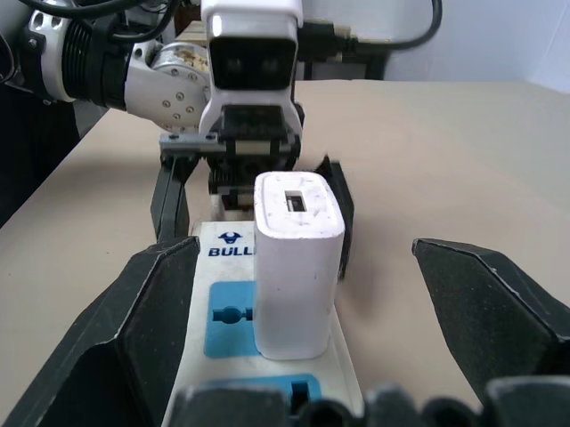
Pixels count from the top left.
ok so the surface at (120, 326) and the surface at (297, 14), which one is further away from the camera in this shot
Tell me briefly.

The surface at (297, 14).

What distance is the surface at (179, 163) from the camera at? Roughly is fine. Tell me briefly.

The depth is 189 millimeters.

Tell me the distance between the camera and the surface at (185, 213). Roughly is fine. Tell me briefly.

Maybe 190 millimeters.

The surface at (235, 65) is how far from the camera? Roughly is fine. Tell me briefly.

Roughly 169 millimeters from the viewpoint.

